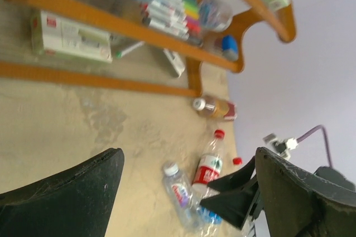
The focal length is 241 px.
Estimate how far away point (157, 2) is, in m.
0.37
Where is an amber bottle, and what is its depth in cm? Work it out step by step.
Position in the image: (215, 106)
Endpoints: (211, 119), (218, 97)
Size in the image = sqrt((218 - 211)^2 + (119 - 97)^2) = 23 px
Physical size: about 6.6 cm
Distance from the camera = focal length * physical size / size in the image = 241 * 6.6 / 23 = 69.2 cm
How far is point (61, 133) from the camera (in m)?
0.39
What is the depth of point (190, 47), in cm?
43.8
